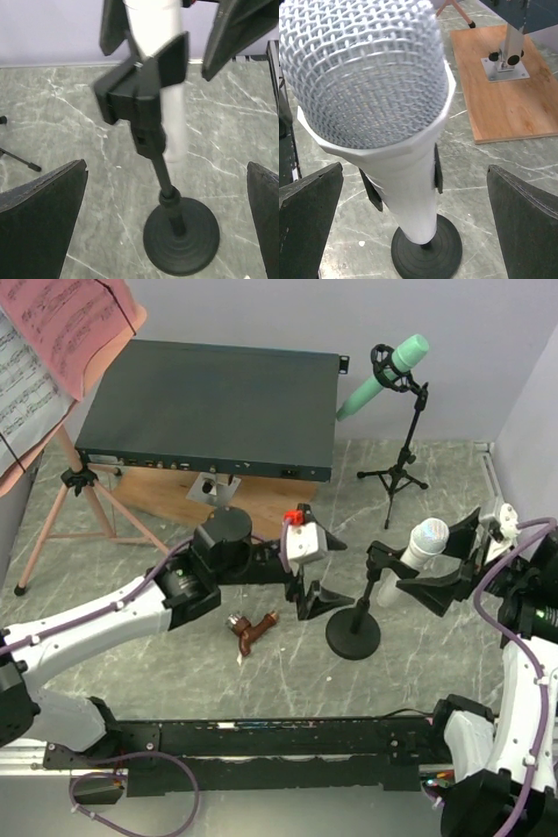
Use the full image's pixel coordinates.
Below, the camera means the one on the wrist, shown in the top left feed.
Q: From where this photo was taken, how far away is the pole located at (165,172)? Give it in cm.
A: About 24.0 centimetres from the camera.
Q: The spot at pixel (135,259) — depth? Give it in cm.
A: The spot at pixel (135,259) sits about 40.9 centimetres away.
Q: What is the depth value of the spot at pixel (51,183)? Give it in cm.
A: It's roughly 11.6 centimetres from the lens.
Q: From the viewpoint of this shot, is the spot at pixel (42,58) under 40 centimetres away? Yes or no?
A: No.
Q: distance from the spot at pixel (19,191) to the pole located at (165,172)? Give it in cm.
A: I'd say 14.8 centimetres.
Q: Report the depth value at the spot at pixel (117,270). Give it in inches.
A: It's 16.0 inches away.
